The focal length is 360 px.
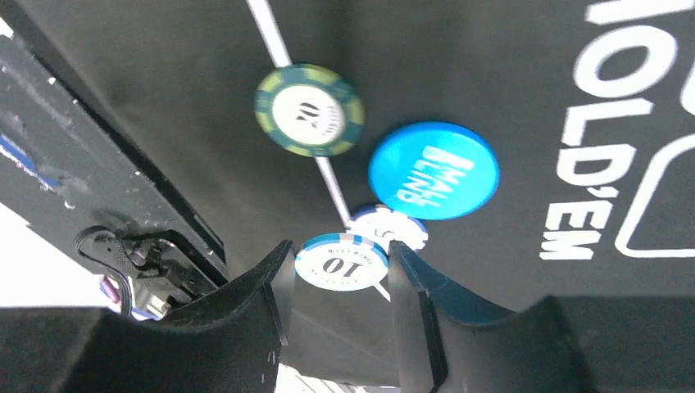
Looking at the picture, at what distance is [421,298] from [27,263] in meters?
0.352

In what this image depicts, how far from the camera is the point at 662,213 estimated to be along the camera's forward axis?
5.72 inches

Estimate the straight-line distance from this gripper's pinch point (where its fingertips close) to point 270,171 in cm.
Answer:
4.9

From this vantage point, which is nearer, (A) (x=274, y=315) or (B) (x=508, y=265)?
(A) (x=274, y=315)

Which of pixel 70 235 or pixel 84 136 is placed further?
pixel 70 235

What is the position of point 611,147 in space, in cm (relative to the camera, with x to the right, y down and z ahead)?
(9.5, -1.9, 12.6)

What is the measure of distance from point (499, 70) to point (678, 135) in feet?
0.219

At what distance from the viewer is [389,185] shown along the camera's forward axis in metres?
0.151

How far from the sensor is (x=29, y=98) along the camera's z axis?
0.518 ft

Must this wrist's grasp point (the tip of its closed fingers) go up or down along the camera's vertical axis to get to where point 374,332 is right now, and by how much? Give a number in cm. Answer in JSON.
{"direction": "down", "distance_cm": 8.6}

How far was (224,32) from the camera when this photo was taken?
0.117m

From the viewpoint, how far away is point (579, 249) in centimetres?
17.0

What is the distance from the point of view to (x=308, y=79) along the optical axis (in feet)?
0.406

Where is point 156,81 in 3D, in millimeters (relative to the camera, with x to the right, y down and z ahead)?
(-74, -46, 136)

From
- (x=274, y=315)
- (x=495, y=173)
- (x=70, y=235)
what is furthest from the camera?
(x=70, y=235)

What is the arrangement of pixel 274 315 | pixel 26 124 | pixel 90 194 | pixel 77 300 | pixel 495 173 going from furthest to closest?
pixel 77 300 > pixel 90 194 > pixel 26 124 > pixel 495 173 > pixel 274 315

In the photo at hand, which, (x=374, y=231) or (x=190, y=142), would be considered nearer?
(x=190, y=142)

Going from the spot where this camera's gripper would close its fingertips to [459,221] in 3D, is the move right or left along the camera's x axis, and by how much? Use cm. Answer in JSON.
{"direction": "right", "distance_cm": 5.5}

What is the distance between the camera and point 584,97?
0.375 ft

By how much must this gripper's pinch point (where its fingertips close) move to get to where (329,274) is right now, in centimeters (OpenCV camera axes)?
(-0.6, 1.3, 0.4)

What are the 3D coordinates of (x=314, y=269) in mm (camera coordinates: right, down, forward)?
(-14, 30, 151)

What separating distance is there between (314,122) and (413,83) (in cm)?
4.0

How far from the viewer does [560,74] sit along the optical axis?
4.34 inches

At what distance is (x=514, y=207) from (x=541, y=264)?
0.049 m

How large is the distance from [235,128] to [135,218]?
0.386 ft

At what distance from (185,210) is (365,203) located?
4.55 inches

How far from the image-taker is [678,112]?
113 mm
